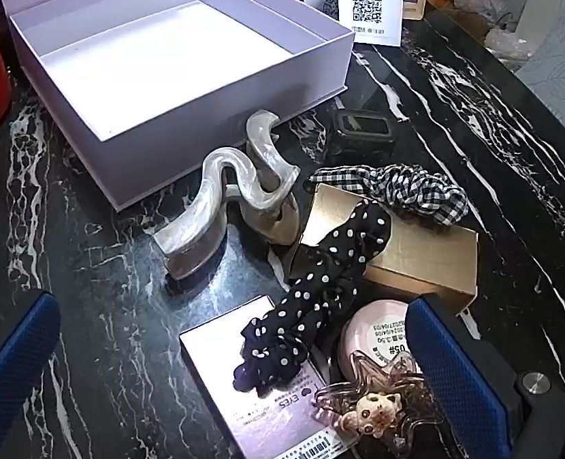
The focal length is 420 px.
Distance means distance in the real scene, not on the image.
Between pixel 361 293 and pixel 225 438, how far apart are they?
0.102 m

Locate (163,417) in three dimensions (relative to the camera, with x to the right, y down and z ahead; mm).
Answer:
(-55, 94, 185)

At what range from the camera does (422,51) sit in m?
0.416

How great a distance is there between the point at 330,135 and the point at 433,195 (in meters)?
0.087

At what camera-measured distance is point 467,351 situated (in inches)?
3.42

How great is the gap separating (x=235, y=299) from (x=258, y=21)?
286mm

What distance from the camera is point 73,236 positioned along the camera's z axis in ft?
0.769

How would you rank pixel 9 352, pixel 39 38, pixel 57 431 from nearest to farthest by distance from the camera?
1. pixel 9 352
2. pixel 57 431
3. pixel 39 38

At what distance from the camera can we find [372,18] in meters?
0.388

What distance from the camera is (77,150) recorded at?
0.880 ft

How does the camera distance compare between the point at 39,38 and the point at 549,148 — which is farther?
the point at 549,148

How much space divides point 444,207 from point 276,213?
92 mm

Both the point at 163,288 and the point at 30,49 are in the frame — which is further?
the point at 30,49

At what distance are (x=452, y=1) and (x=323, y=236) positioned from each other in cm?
208.9

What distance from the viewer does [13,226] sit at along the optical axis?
230mm

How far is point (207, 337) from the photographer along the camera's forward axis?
0.645 feet

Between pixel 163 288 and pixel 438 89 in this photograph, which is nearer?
pixel 163 288

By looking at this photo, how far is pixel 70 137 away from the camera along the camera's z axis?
0.268 meters

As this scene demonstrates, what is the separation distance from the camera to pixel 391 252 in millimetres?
212

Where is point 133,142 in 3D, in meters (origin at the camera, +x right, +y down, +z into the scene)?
(-0.083, -0.048, 0.221)

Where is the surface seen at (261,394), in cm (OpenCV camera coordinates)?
(-0.8, 7.7, 18.5)

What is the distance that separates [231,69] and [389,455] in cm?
31.8

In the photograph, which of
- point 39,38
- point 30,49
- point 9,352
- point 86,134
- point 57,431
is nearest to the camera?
point 9,352
